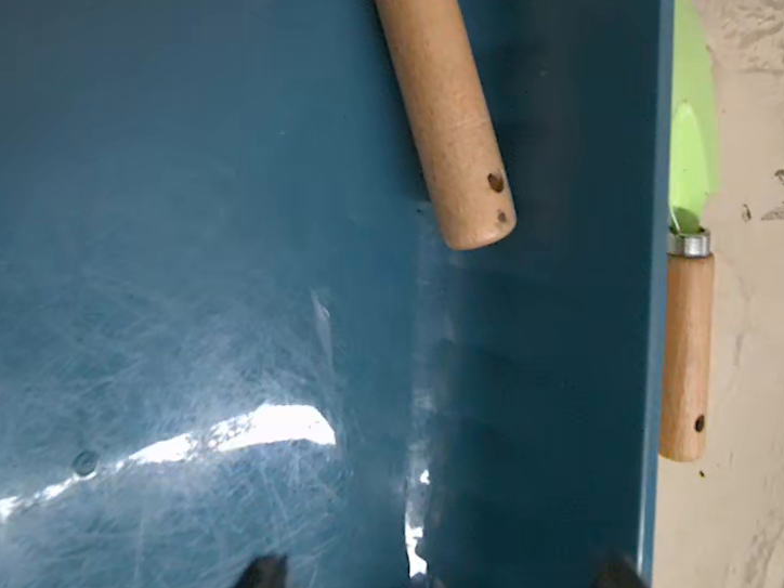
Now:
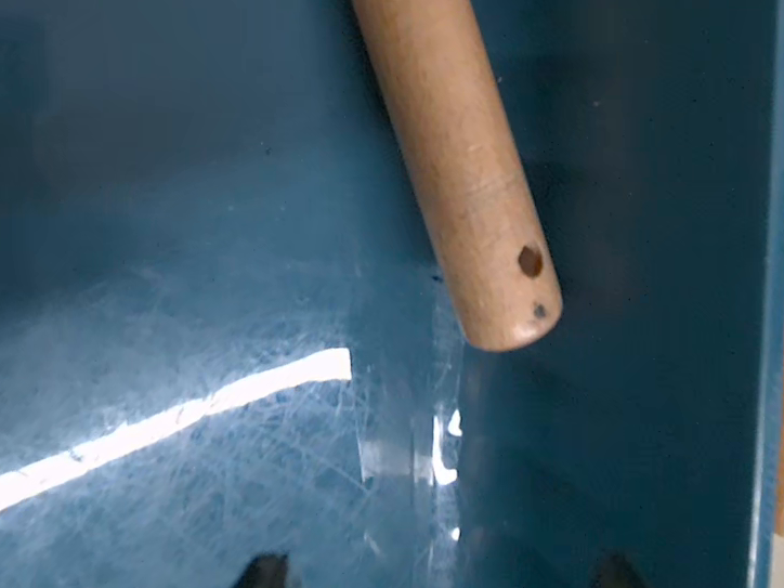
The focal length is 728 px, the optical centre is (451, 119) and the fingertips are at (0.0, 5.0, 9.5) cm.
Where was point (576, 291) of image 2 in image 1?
[526, 212]
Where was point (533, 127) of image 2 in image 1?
[496, 95]
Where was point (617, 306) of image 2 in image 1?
[554, 242]
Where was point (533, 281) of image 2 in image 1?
[497, 195]
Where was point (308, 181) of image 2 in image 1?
[338, 121]
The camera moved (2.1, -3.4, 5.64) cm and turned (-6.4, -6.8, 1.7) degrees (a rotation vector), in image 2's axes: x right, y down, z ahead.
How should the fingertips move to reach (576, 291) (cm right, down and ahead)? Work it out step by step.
In image 1: (526, 212)
Lens distortion: small
With the camera's turn undone = (526, 212) rotated by (6.4, 6.8, -1.7) degrees = (616, 128)
Disparity in y = 128 − 291 = -163 px
Pixels from centre = 128 − 119 = 9 px
Depth = (focal length × move down − pixels from centre × move ahead) / disparity = (728 × (-3.4) − 9 × 5.64) / (-163) = (-2475.2 − 50.76) / (-163) = -2525.96 / (-163) = 15.5 cm
Right of the camera ≈ 2.7 cm
Down from the camera ≈ 3.4 cm
From the fingertips = (right, down, depth) − fingertips = (2.7, 3.4, 15.5) − (0.0, 5.0, 9.5) = (2.7, -1.6, 6.0) cm
Is that point where the fingertips would close? no
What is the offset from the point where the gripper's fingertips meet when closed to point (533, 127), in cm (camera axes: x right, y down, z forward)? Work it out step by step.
In image 1: (496, 95)
Lens distortion: small
With the camera's turn undone = (496, 95) rotated by (6.4, 6.8, -1.7) degrees = (583, 9)
Disparity in y = 9 − 127 = -118 px
Pixels from centre = 9 − 119 = -110 px
Depth = (focal length × move down − pixels from centre × move ahead) / disparity = (728 × (-3.4) − (-110) × 5.64) / (-118) = (-2475.2 − (-620.4)) / (-118) = -1854.8 / (-118) = 15.7 cm
Right of the camera = (x − centre x) × depth / focal length = (533 − 451) × 15.7 / 728 = 1.8 cm
Down from the camera = (y − centre y) × depth / focal length = (127 − 119) × 15.7 / 728 = 0.2 cm
From the fingertips = (right, down, depth) − fingertips = (1.8, 0.2, 15.7) − (0.0, 5.0, 9.5) = (1.8, -4.8, 6.2) cm
Is that point where the fingertips would close? no
